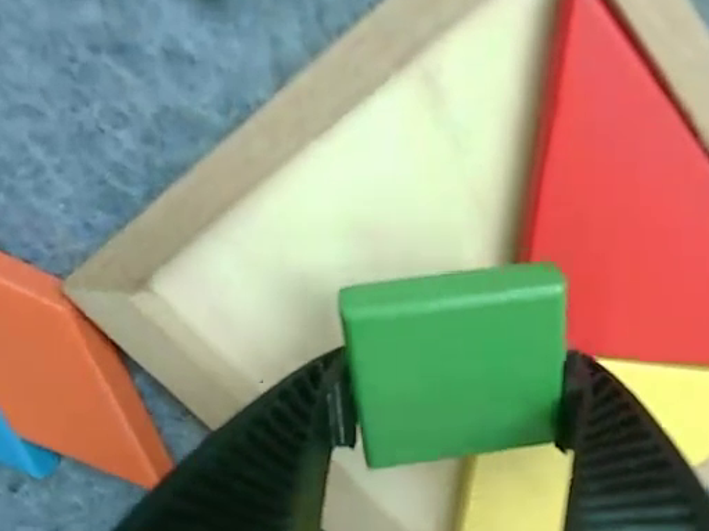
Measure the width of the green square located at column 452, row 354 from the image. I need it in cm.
4.1 centimeters
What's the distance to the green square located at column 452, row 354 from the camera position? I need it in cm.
10.0 centimeters
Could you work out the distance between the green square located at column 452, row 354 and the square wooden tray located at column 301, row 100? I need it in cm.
5.0 centimeters
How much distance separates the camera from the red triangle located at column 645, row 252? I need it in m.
0.113 meters
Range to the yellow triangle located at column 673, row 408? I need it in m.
0.125 meters
